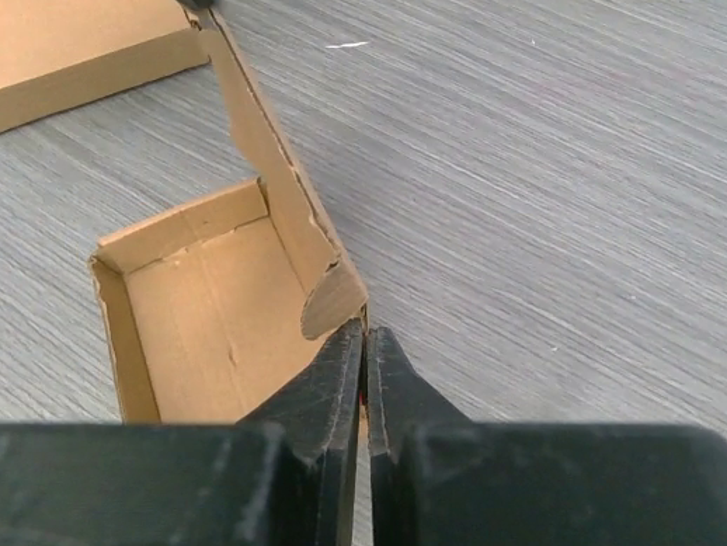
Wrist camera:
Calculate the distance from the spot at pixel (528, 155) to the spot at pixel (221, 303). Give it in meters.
~0.179 meters

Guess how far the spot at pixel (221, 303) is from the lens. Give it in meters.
~0.263 meters

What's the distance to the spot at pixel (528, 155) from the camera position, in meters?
~0.297 meters

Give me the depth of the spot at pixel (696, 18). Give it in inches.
~13.1 inches

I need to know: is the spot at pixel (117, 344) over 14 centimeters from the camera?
yes

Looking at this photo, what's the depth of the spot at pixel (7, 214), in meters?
~0.289 meters

